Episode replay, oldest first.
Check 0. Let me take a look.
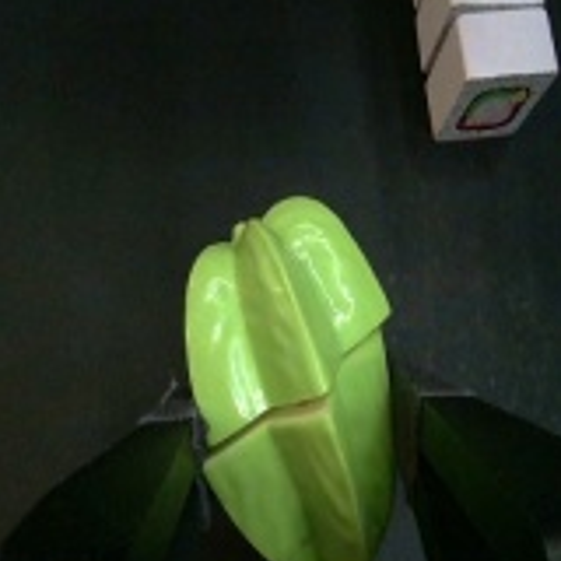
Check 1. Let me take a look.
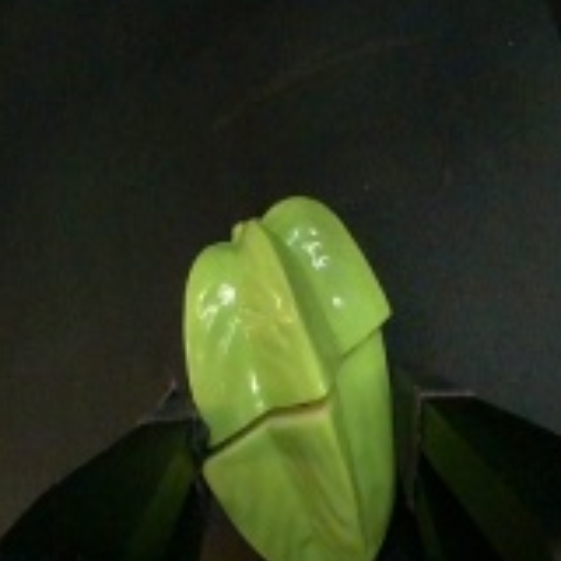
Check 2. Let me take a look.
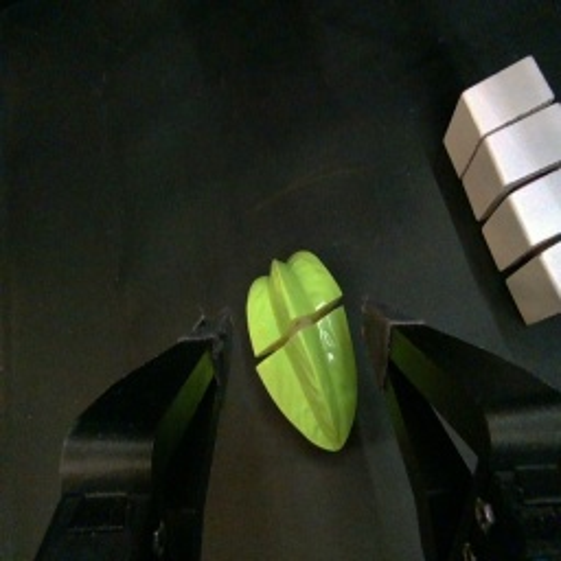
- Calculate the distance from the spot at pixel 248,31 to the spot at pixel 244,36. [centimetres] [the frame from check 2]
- 0.4 centimetres.
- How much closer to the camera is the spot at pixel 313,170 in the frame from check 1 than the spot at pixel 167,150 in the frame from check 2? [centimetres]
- 7.7 centimetres.
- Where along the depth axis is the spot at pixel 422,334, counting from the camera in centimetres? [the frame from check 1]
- 14.0 centimetres.
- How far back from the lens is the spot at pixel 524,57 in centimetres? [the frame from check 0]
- 19.6 centimetres.
